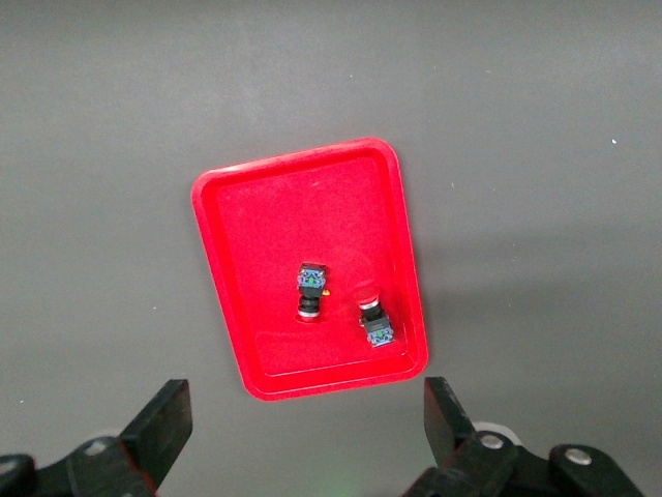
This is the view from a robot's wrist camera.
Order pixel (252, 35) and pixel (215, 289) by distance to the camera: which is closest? pixel (252, 35)
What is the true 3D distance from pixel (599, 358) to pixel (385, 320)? approximately 12.7 inches
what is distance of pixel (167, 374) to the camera approximately 23.6 inches
